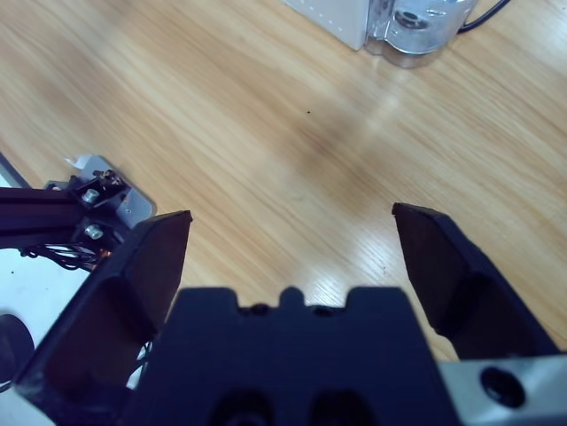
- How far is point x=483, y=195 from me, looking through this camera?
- The camera is 9.9 in from point x=483, y=195.
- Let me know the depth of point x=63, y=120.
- Around 13.4 in.
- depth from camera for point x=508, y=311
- Somewhere near 2.5 in.
